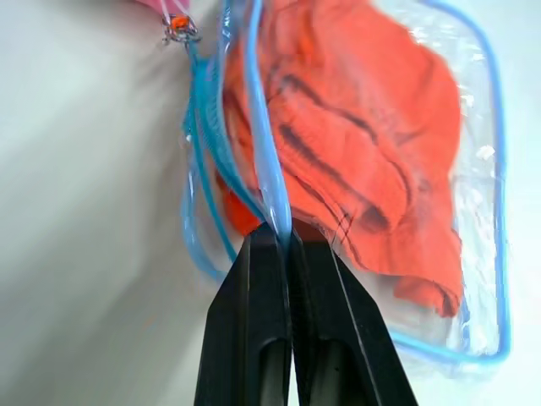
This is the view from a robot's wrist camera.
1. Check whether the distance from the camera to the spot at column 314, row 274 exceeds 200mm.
No
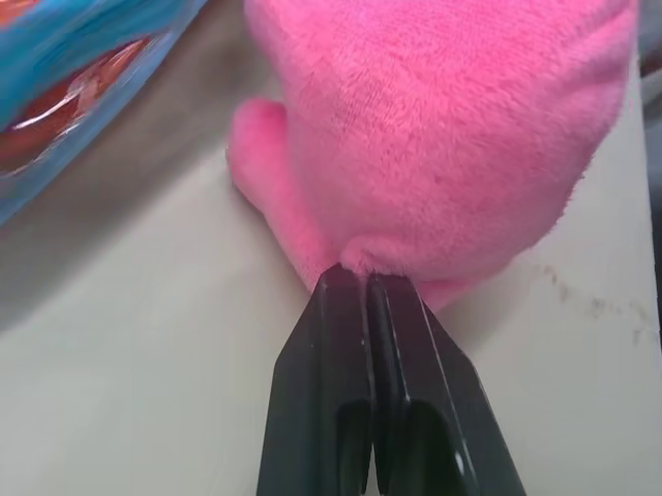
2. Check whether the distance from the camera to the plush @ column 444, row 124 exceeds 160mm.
No
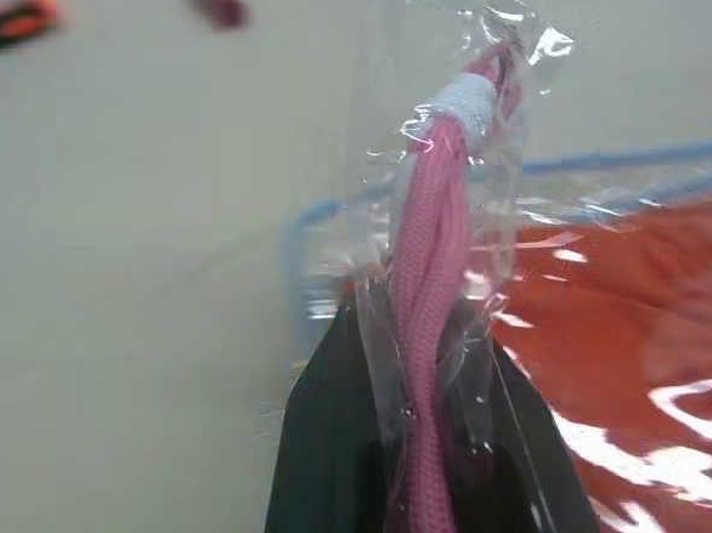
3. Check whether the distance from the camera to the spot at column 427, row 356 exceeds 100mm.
No
